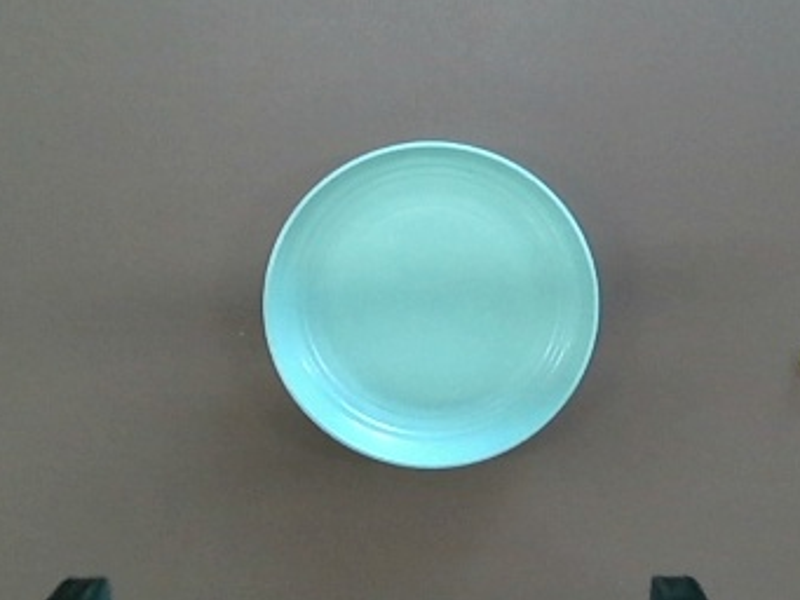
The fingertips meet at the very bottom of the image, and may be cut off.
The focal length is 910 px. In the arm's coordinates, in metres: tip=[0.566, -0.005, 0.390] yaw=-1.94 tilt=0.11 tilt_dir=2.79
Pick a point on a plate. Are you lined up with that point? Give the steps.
Plate: pixel (430, 296)
Going straight down, the gripper lands at: (422, 232)
Error right in the image ≈ 0.003 m
Error up in the image ≈ -0.039 m
Image right, in the arm's axes = (cos(yaw), sin(yaw)) = (cos(-1.94), sin(-1.94)) = (-0.361, -0.933)
Image up, in the arm's axes = (-sin(yaw), cos(yaw)) = (0.933, -0.361)
Move = error right · image right + error up · image up = 0.003 · (-0.361, -0.933) + (-0.039) · (0.933, -0.361) = (-0.037, 0.011) m
Target = tip + move = (0.566, -0.005) + (-0.037, 0.011) = (0.529, 0.006) m
Length of the move = √((-0.037)² + 0.011²) = 0.039 m
Lined up (within 0.02 m)? 0.039 ≥ 0.02, so no
